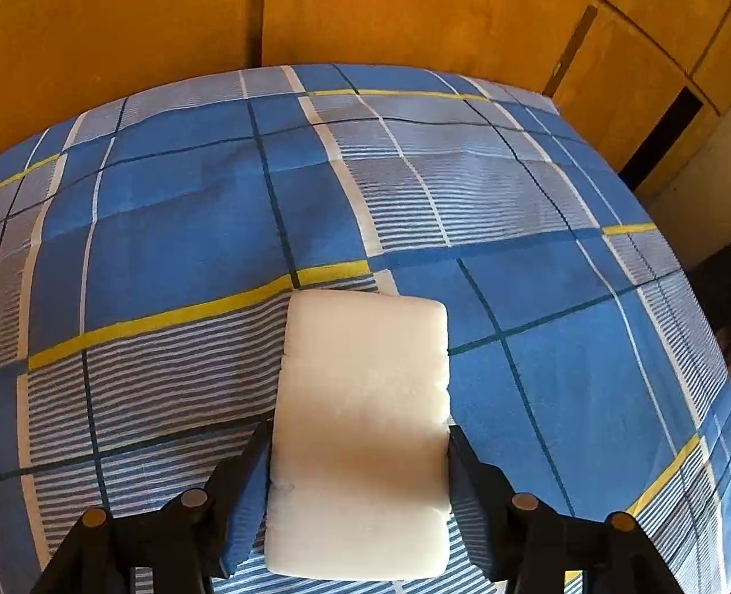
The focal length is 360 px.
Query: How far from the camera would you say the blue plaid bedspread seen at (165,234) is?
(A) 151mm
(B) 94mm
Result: A
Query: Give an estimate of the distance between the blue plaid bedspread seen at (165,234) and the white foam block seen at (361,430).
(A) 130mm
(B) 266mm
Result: A
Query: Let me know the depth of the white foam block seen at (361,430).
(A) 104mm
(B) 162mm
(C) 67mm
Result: A
